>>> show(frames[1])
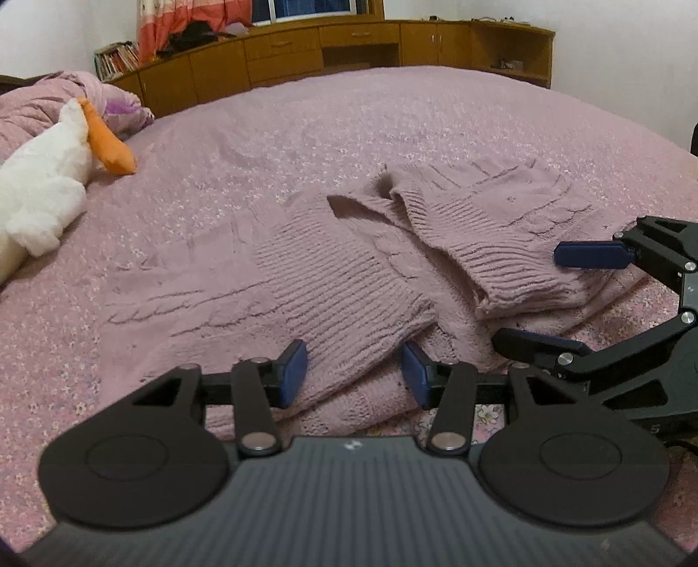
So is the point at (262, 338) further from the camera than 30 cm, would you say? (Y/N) N
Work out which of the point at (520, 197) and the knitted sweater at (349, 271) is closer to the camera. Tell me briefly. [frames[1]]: Looks like the knitted sweater at (349, 271).
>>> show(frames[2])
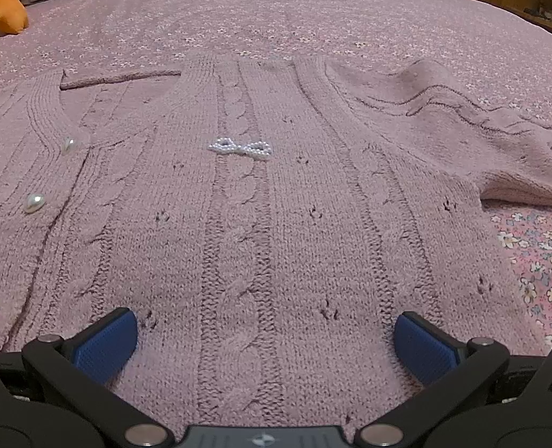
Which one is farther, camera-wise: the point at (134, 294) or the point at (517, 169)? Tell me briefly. The point at (517, 169) is the more distant one.
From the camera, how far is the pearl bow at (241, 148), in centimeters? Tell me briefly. Looks like 22.2 cm.
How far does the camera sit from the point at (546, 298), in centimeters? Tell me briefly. Approximately 15.5 cm.
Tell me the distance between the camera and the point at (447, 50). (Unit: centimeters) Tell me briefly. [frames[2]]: 45.4 cm, roughly.
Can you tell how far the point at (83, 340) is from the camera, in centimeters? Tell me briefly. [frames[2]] I'd estimate 9.2 cm.
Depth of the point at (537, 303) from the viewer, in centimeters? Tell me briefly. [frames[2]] Close to 15.4 cm.
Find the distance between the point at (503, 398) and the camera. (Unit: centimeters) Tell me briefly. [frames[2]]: The depth is 7.5 cm.
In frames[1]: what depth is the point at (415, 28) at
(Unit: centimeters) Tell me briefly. I'd say 193.2 cm.
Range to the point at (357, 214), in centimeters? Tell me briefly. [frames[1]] 24.6 cm from the camera.
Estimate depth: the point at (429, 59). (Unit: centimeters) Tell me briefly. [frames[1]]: Roughly 207.3 cm.
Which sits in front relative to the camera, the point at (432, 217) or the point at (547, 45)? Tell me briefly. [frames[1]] It's the point at (432, 217).
